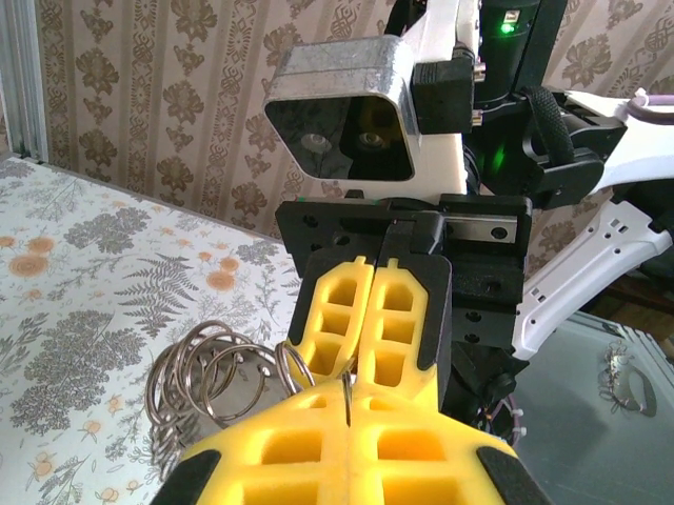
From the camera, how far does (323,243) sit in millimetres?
176

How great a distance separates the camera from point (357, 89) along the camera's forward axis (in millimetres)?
109

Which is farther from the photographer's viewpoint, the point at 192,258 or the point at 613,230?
the point at 192,258

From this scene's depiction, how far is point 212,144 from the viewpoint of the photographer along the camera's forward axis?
28.06 inches

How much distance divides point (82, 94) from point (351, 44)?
0.744 meters

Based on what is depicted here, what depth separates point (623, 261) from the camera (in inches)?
16.10

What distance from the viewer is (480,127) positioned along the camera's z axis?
0.241 meters

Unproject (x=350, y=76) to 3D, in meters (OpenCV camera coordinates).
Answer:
(0.003, -0.048, 0.112)

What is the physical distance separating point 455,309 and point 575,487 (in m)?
0.519

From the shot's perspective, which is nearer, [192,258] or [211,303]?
[211,303]

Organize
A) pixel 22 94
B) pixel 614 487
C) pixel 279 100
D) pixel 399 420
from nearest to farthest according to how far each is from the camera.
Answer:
pixel 399 420 → pixel 279 100 → pixel 614 487 → pixel 22 94

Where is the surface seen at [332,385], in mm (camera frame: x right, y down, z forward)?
(-2, 28, 88)

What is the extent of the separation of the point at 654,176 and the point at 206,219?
620mm

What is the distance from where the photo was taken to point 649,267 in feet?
3.869

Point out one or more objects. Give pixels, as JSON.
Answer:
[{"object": "keyring", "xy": [347, 398]}]

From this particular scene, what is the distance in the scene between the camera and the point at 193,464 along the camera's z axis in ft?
0.199

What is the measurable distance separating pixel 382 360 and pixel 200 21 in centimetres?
64.5

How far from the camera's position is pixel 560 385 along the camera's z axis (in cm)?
67.7
